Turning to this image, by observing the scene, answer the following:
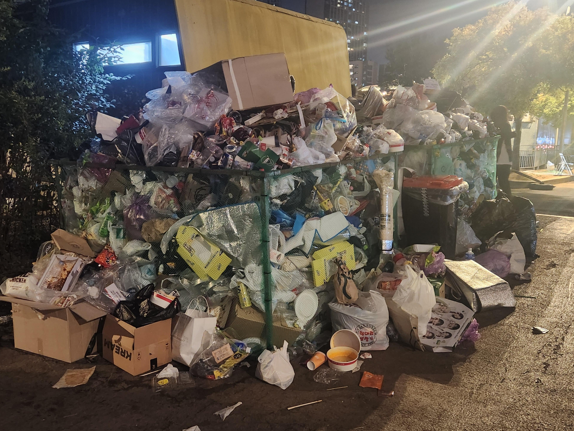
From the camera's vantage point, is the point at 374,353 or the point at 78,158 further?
the point at 78,158

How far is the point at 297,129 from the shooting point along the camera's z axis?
12.7ft

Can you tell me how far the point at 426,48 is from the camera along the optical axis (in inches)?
1298

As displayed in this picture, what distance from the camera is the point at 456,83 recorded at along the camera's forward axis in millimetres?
19058

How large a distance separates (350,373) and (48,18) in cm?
1005

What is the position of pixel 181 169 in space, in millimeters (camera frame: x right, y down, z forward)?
(-829, -360, 3440)

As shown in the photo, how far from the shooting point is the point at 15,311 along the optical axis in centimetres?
351

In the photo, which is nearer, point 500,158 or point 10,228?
point 10,228

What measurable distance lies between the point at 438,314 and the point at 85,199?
11.4 ft

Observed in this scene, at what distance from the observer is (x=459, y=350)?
3.42 m

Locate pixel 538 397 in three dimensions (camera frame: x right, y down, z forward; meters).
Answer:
(1.60, 1.15, 2.79)

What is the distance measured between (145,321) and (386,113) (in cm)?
373

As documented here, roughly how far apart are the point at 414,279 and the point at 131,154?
264cm

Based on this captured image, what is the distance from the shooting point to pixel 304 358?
3327 mm

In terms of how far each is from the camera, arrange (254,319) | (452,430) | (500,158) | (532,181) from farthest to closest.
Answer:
(532,181), (500,158), (254,319), (452,430)

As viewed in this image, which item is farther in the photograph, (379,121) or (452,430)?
(379,121)

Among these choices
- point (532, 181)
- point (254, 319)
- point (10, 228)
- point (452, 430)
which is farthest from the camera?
point (532, 181)

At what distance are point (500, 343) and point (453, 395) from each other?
98 cm

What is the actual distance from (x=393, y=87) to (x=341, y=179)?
369cm

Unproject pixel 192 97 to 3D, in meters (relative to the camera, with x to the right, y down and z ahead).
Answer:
(-0.82, -1.02, 3.78)

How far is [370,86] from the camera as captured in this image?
5.90 metres

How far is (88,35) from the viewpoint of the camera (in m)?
5.58

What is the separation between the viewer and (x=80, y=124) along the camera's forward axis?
5.47m
